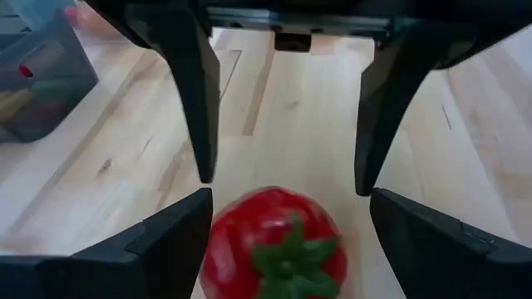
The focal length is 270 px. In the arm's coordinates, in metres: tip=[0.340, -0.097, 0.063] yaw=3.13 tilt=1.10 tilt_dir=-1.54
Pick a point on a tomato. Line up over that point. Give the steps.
Tomato: at (274, 257)
Spot straight below the gripper: (293, 207)
Error right in the picture ≈ -0.009 m
Error up in the picture ≈ -0.020 m
Picture right, in the arm's axes = (cos(yaw), sin(yaw)) = (cos(3.13), sin(3.13)) = (-1.000, 0.012)
Picture up, in the arm's axes = (-sin(yaw), cos(yaw)) = (-0.012, -1.000)
Move = error right * picture right + error up * picture up = -0.009 * (-1.000, 0.012) + (-0.020) * (-0.012, -1.000) = (0.009, 0.020) m
Target = tip + move = (0.340, -0.097) + (0.009, 0.020) = (0.349, -0.077) m
Distance to move = sqrt(0.009^2 + 0.020^2) = 0.022 m
Lined up already (within 0.02 m)? 0.022 >= 0.02, so no
